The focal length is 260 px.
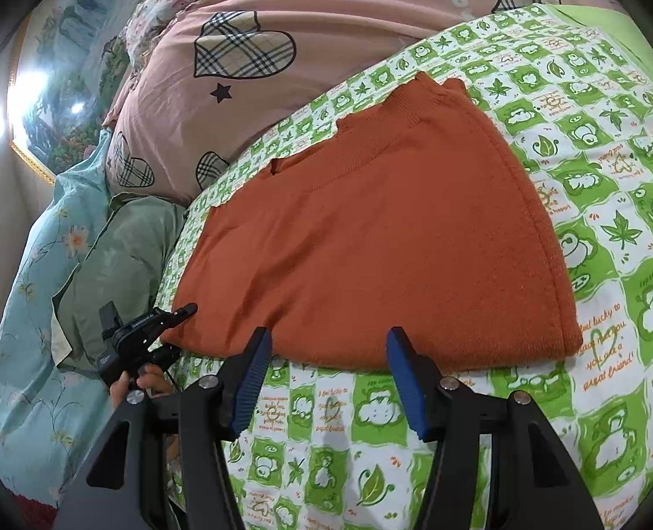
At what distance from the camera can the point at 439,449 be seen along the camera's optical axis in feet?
0.171

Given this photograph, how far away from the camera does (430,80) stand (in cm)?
19.9

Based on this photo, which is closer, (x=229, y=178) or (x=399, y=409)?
(x=399, y=409)

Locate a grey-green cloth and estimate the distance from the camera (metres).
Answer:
(118, 261), 0.529 metres

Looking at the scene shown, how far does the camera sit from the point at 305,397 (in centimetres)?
18.3

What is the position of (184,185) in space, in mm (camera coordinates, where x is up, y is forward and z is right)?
(217, 611, -385)

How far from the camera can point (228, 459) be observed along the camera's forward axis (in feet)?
0.625

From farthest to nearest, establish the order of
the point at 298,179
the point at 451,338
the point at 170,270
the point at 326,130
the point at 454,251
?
the point at 170,270 → the point at 326,130 → the point at 298,179 → the point at 454,251 → the point at 451,338

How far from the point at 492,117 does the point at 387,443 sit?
0.848 feet

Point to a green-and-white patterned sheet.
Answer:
(607, 198)

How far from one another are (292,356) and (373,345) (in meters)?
0.077

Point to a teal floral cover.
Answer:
(43,304)

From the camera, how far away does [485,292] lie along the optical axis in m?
0.109

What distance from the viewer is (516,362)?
0.087 metres

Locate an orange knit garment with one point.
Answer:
(373, 240)

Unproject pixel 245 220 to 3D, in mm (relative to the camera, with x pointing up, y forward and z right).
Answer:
(66, 367, -119)

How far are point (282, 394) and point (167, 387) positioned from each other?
17.9cm

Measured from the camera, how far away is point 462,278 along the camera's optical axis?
124 mm

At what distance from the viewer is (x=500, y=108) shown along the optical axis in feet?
0.537

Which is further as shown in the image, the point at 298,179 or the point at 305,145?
the point at 305,145

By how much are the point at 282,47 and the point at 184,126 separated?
0.273 m
